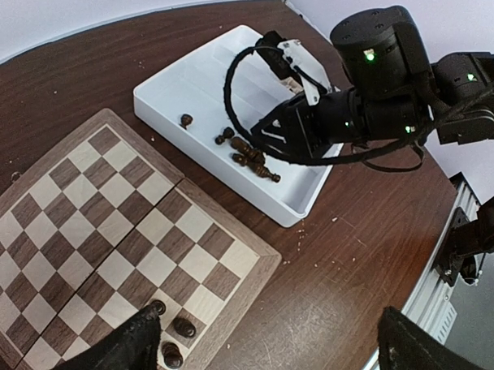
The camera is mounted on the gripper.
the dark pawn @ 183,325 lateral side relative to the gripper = left
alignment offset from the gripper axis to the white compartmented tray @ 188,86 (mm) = 124 left, then 61 up
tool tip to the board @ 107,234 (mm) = 219
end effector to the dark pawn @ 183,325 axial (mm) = 87
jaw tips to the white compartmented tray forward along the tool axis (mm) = 350
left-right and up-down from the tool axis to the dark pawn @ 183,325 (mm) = 81 left, then 128 down
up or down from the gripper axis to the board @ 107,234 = down
